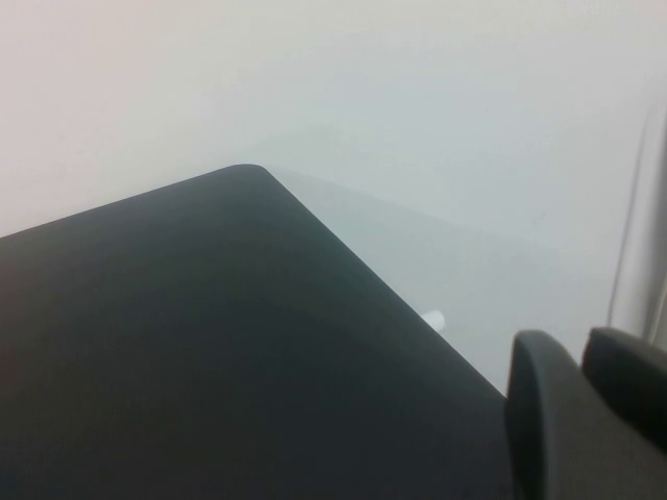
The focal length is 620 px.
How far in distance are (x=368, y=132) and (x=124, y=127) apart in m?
0.226

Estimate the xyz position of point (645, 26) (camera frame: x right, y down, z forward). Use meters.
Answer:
(0.346, -0.249, 0.681)

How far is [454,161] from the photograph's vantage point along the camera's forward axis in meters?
0.667

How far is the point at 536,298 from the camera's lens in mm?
820

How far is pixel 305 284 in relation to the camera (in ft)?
1.433

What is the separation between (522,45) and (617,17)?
0.389ft

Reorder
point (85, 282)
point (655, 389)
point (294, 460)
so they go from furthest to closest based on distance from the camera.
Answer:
point (85, 282), point (294, 460), point (655, 389)

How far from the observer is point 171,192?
1.876 ft

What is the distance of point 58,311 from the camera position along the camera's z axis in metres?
0.430

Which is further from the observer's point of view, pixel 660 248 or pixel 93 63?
pixel 660 248

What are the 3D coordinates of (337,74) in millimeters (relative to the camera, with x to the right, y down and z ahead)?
(11, -166, 569)

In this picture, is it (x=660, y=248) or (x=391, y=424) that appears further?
(x=660, y=248)

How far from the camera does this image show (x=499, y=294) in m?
0.789

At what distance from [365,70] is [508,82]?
165mm

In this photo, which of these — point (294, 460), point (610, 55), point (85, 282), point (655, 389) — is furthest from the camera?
point (610, 55)

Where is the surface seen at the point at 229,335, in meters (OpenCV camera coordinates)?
(-0.060, 0.050, 0.394)

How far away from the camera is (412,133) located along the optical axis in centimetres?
63.0

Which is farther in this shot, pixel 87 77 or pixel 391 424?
pixel 87 77

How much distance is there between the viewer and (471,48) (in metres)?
0.611

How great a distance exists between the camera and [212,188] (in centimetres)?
58.3

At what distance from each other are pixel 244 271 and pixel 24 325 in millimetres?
150

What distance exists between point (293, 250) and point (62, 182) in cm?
20.6

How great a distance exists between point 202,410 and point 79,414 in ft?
0.224
